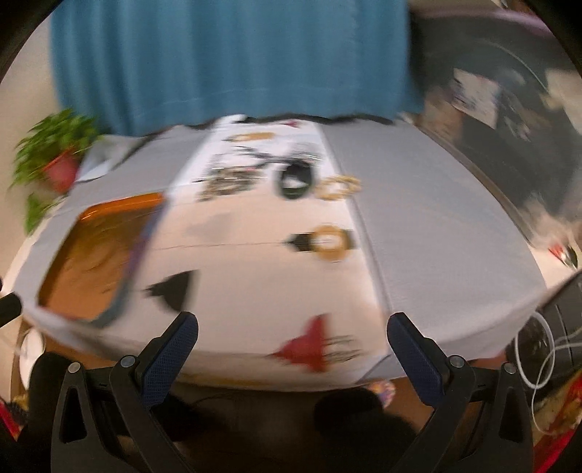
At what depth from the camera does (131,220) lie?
1.039 feet

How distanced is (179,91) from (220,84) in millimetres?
136

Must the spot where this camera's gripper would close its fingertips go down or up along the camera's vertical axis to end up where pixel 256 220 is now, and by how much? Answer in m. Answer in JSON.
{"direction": "up", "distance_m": 0.071}

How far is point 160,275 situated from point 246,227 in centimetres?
12.8

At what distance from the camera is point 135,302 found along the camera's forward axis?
0.212 metres

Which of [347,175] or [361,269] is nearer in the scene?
[361,269]

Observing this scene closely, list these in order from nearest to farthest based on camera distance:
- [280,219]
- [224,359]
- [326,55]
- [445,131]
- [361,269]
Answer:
[224,359] < [361,269] < [280,219] < [326,55] < [445,131]

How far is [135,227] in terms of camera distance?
1.000ft

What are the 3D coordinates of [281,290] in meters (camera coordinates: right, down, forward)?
(-0.010, 0.045, 0.224)

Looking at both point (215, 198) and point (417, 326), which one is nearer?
point (417, 326)

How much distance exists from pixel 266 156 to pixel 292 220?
211 millimetres

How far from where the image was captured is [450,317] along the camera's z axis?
188 mm

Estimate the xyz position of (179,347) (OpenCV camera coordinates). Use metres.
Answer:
(-0.051, 0.046, 0.086)

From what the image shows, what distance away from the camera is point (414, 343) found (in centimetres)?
7.7

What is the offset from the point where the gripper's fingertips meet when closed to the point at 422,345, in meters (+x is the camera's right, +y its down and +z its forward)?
(0.053, 0.005, -0.055)

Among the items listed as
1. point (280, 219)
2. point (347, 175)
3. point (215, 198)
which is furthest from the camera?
point (347, 175)

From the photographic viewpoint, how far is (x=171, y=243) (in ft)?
0.901

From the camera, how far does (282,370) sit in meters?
0.175

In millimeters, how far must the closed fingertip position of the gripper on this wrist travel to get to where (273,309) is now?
87

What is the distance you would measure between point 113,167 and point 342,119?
0.743m

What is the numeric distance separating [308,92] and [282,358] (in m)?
0.630

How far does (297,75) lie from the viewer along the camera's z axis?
487 mm

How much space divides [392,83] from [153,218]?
69.7 cm

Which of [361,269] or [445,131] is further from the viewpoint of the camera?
[445,131]

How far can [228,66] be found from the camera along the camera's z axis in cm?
49.8

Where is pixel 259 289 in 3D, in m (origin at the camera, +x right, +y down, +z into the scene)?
(-0.033, 0.044, 0.226)

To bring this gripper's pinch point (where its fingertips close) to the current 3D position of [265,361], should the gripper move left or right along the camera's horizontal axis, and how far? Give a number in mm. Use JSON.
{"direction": "left", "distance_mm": 24}
